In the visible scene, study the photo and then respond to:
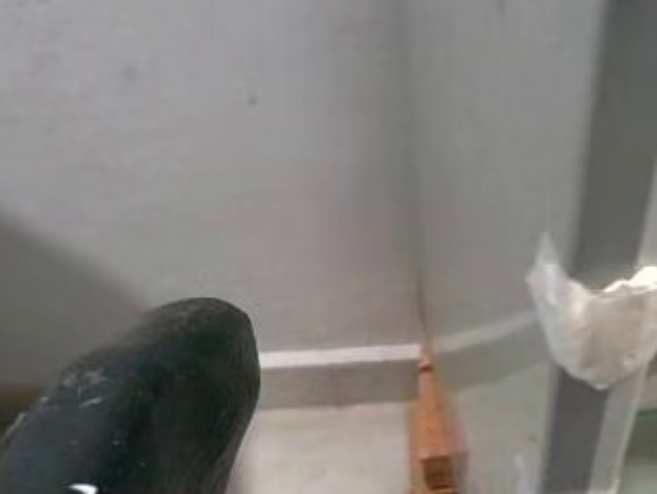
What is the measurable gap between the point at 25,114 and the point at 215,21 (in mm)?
183

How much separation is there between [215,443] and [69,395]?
0.071 ft

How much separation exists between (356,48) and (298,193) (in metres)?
0.160

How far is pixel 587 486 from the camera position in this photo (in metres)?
0.299

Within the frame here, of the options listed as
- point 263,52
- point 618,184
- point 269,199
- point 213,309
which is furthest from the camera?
point 269,199

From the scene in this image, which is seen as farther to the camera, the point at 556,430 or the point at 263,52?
the point at 263,52

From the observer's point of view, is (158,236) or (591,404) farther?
(158,236)

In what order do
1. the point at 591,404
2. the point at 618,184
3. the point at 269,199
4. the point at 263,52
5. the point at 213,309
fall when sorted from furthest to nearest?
the point at 269,199 → the point at 263,52 → the point at 591,404 → the point at 618,184 → the point at 213,309

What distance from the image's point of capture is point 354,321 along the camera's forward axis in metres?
0.890

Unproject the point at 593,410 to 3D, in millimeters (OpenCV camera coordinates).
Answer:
(86, 53, 259)

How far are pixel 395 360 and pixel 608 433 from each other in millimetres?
652

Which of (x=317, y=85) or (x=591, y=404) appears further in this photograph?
(x=317, y=85)

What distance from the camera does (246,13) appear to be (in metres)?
0.656

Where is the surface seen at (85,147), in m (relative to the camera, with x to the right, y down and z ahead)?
(-0.202, -0.082, 0.750)

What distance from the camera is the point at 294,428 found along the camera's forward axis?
0.966 m

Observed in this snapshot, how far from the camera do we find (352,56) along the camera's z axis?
0.677m

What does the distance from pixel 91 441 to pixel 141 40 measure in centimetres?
64.4

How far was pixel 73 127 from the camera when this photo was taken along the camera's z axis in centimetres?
73.5

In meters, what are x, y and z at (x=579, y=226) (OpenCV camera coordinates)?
(0.064, -0.005, 0.207)

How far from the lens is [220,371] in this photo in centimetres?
9.3

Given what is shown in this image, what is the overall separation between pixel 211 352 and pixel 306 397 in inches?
35.23

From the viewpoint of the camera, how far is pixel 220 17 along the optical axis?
66.0 cm

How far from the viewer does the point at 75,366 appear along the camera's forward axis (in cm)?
7.9
